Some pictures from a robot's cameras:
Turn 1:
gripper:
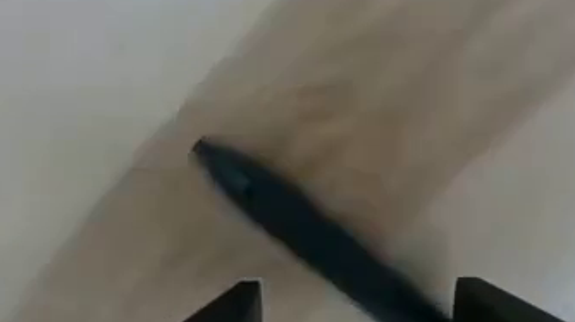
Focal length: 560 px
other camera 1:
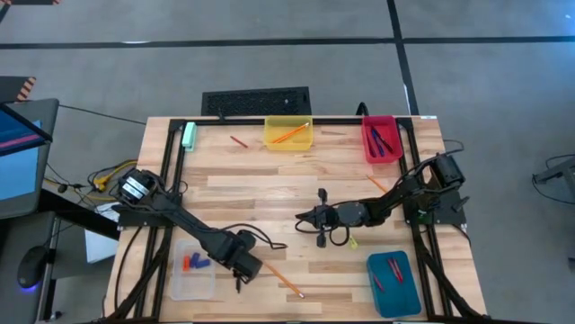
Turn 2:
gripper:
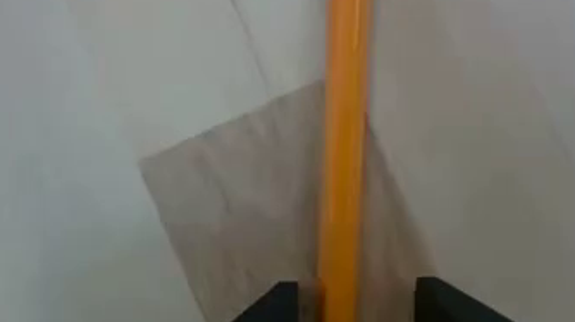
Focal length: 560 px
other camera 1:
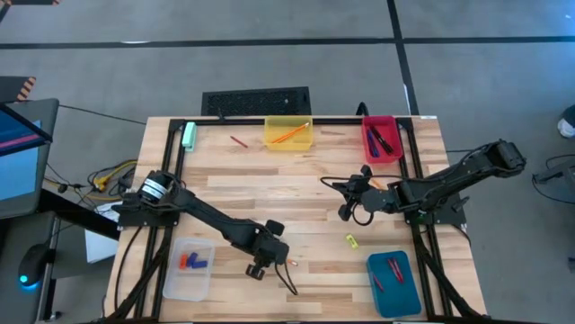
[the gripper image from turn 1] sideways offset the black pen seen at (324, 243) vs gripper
left by 0.6 centimeters
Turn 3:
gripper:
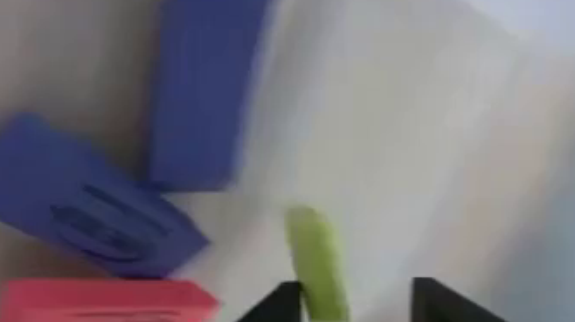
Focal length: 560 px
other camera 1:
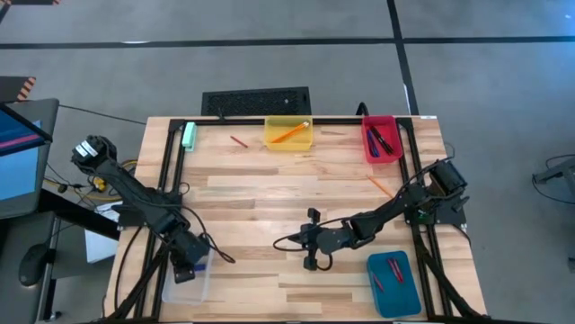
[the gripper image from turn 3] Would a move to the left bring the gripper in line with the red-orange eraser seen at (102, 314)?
yes
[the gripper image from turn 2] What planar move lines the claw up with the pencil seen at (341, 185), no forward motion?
left by 0.3 centimeters, up by 2.5 centimeters
